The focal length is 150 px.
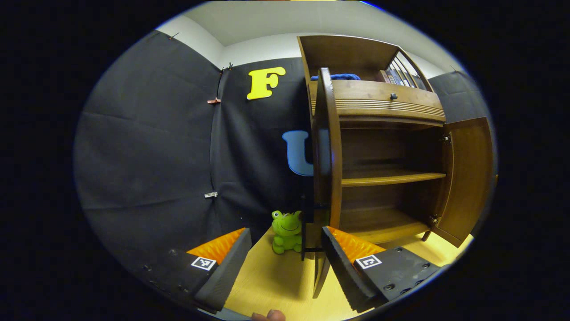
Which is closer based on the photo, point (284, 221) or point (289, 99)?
point (284, 221)

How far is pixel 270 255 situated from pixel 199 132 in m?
0.849

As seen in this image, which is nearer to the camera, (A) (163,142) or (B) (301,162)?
(A) (163,142)

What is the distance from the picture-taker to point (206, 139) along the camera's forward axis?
2.630 feet

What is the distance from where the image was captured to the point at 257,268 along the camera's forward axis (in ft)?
1.364

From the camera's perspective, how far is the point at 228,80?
0.893 meters

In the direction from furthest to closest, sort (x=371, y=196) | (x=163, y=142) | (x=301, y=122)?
(x=301, y=122) > (x=371, y=196) > (x=163, y=142)

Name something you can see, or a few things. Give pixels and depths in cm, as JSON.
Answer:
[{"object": "frog toy", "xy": [287, 230], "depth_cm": 52.4}]

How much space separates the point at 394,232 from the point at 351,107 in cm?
59.7

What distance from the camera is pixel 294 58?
0.853 meters

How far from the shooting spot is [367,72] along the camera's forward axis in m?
0.650

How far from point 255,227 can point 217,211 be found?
0.302 m

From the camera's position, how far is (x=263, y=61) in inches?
34.56

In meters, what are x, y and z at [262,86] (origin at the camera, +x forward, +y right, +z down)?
(0.863, -0.152, -0.613)

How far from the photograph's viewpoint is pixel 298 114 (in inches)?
32.87

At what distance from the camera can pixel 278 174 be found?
88.6 cm

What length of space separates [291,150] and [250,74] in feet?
2.450

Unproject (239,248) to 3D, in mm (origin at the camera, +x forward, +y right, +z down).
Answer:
(101, -39, 85)
